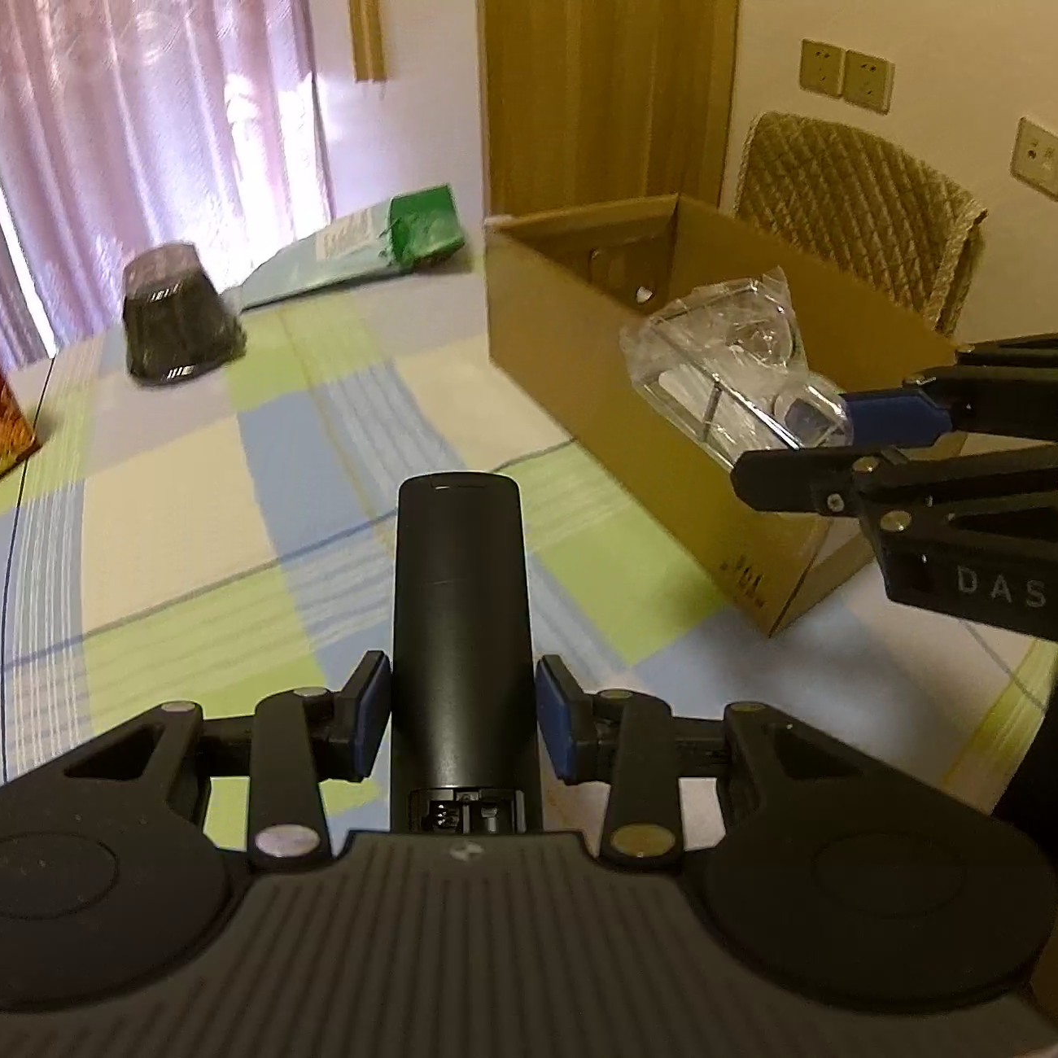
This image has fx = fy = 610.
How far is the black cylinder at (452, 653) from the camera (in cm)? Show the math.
Actual span ≈ 3.6 cm
Endpoints: (392, 653), (531, 653)
Apparent span = 531 - 392 = 139 px
Distance = focal length * actual span / apparent span = 610 * 3.6 / 139 = 15.8 cm
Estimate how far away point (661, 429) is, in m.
0.338
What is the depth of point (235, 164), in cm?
121.8
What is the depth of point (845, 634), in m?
0.312
